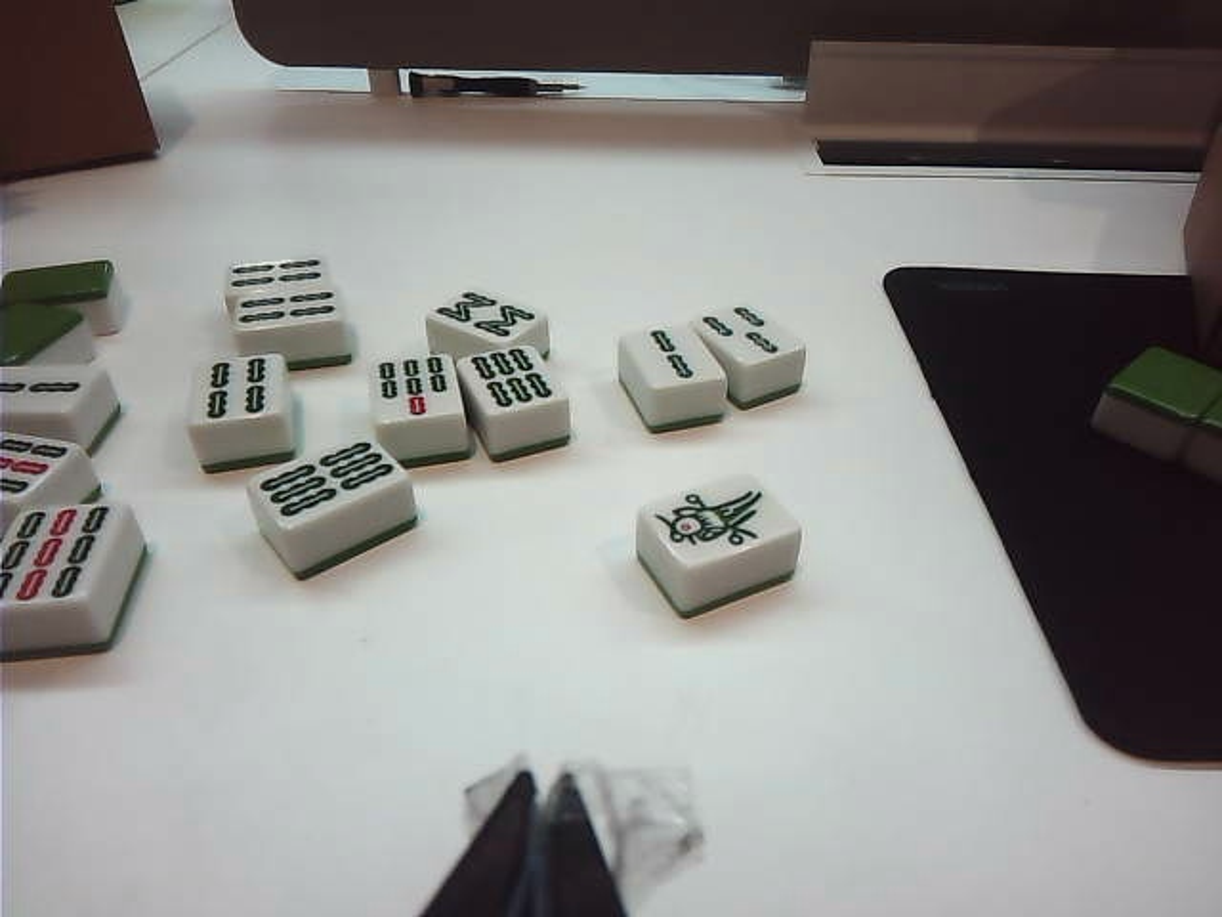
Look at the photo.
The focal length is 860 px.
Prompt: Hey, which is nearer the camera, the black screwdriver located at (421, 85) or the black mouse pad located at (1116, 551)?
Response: black mouse pad

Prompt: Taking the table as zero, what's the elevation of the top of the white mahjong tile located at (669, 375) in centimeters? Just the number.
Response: 2.2

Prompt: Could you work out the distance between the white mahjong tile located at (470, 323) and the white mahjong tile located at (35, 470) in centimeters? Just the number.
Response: 16.3

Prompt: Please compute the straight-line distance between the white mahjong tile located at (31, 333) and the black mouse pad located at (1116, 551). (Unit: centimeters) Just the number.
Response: 42.0

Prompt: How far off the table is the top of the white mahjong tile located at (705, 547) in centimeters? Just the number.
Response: 2.2

